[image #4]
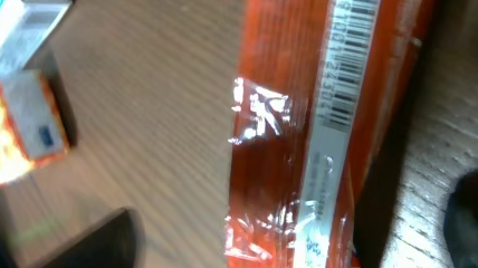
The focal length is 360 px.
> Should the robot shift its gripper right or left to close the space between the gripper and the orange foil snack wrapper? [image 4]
left
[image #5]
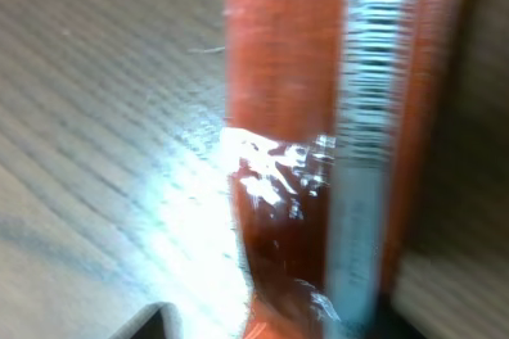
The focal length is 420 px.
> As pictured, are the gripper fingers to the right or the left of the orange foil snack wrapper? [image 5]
left
